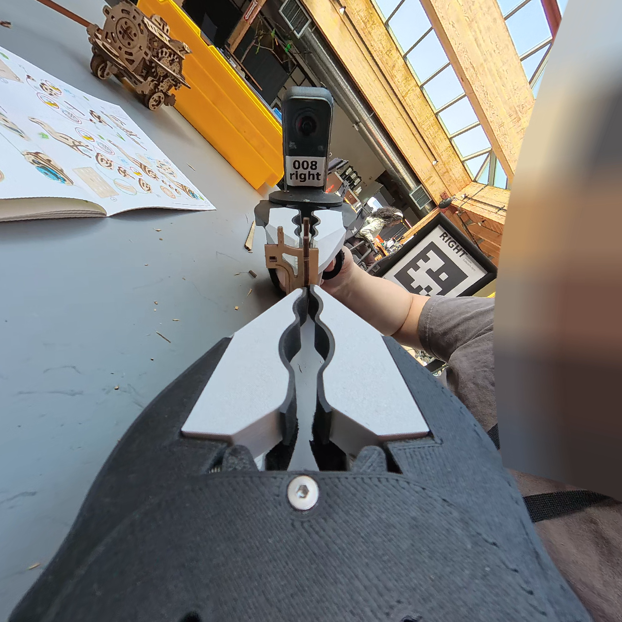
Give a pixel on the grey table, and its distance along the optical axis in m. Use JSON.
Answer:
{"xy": [101, 336], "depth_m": 0.124}

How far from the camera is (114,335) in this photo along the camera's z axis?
0.129 metres

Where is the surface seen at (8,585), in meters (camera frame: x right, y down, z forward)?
(-0.079, 0.072, 0.068)

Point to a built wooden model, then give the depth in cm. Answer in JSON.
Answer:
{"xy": [134, 53], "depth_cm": 28.7}

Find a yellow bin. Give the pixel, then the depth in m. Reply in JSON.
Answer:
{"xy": [229, 111], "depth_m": 0.431}

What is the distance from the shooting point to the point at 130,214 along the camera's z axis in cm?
19.2

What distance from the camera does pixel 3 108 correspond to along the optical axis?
0.160 metres

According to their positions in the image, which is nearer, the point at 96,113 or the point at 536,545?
the point at 536,545

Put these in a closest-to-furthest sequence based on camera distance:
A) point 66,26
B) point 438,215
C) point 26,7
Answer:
1. point 26,7
2. point 66,26
3. point 438,215

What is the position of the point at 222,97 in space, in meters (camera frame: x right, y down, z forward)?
(-0.143, -0.344, 0.420)

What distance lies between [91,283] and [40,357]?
0.158 ft

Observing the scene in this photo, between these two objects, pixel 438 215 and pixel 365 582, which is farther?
pixel 438 215

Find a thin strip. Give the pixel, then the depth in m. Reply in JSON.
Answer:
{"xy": [305, 249], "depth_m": 0.138}

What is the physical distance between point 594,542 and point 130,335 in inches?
12.97

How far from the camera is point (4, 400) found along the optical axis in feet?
0.288

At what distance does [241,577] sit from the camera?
4.1 cm

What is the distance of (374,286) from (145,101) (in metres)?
0.397

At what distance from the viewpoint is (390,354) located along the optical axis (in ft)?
0.289

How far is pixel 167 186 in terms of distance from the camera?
0.253 m

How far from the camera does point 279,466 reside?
154mm

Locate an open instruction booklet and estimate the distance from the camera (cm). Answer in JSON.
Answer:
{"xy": [84, 151], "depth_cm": 18.3}

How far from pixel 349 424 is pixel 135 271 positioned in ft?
0.535
